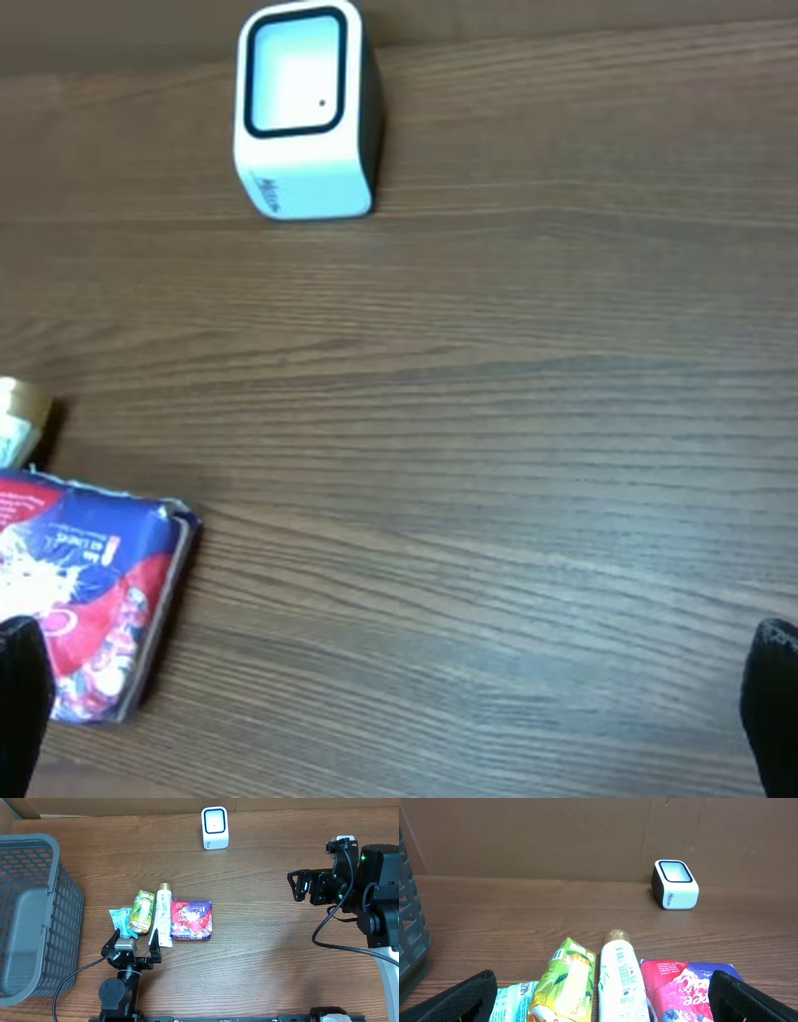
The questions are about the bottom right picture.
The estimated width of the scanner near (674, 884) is 11.2cm.
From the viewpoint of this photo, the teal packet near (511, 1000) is 23.8cm away.
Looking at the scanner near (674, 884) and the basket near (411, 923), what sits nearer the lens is the basket.
